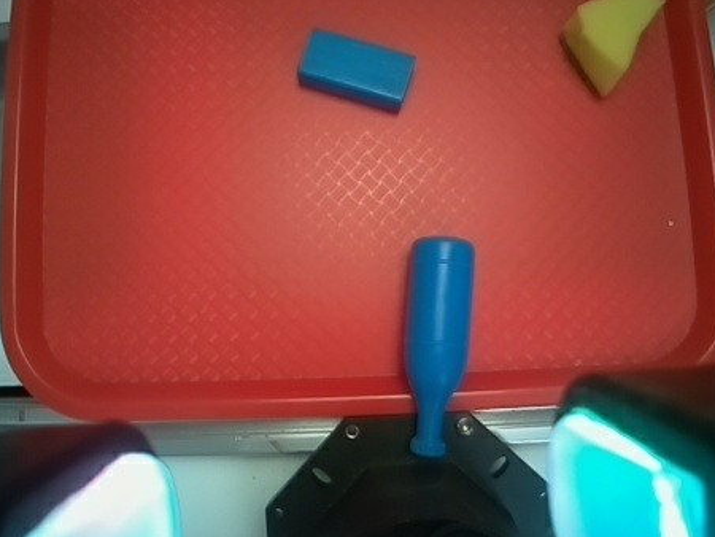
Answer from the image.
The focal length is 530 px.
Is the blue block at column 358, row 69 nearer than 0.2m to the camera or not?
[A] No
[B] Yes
A
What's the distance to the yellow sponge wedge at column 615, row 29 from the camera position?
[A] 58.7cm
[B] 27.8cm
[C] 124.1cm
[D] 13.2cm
B
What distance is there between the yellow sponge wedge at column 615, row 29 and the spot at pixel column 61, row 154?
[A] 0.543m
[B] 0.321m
B
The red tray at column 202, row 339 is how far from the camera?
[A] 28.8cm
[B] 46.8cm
A
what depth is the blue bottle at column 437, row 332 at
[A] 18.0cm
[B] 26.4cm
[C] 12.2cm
B
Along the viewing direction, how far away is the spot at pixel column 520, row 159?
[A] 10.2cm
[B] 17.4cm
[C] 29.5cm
C
